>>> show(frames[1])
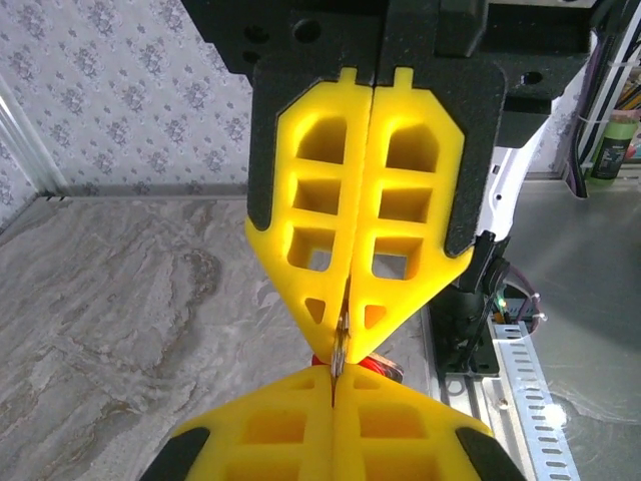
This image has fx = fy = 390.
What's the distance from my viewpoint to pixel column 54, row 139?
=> About 76.1 cm
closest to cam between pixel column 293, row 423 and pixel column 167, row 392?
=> Pixel column 293, row 423
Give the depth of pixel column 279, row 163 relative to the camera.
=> About 8.6 cm
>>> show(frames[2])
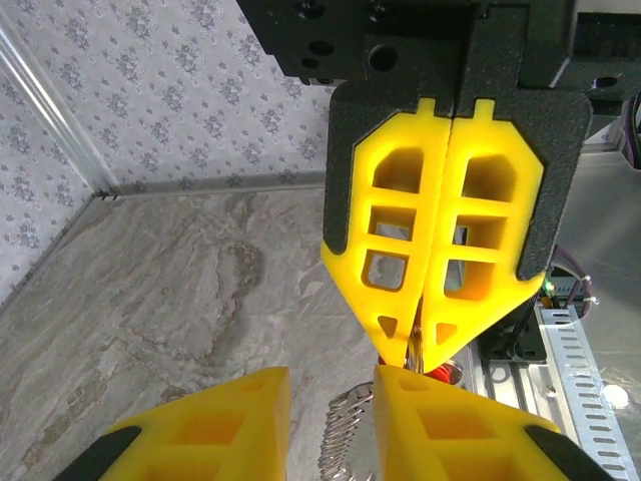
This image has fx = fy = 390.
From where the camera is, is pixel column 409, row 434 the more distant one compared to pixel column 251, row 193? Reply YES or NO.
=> NO
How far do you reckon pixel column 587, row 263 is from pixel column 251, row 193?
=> About 54.9 cm
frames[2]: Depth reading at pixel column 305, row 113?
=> About 71.1 cm
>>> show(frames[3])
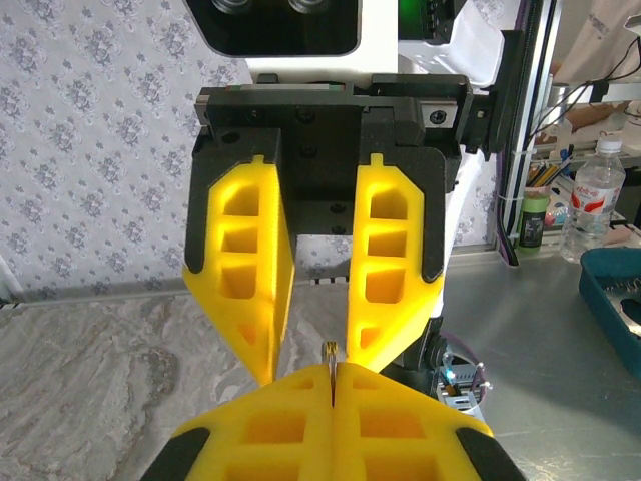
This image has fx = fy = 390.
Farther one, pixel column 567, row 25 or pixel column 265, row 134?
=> Pixel column 567, row 25
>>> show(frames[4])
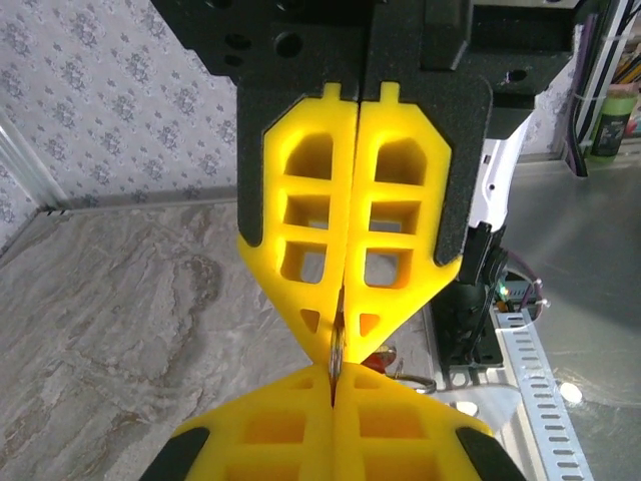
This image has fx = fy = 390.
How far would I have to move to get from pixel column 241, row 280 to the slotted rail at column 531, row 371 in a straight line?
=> About 39.3 cm
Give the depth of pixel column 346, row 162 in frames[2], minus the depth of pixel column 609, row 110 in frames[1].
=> -52.7 cm
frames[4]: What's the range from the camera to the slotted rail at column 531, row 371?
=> About 43.5 cm
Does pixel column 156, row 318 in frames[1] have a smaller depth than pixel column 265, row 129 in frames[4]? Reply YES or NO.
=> NO
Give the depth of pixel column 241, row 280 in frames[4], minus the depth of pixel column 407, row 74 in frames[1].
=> 50.4 cm
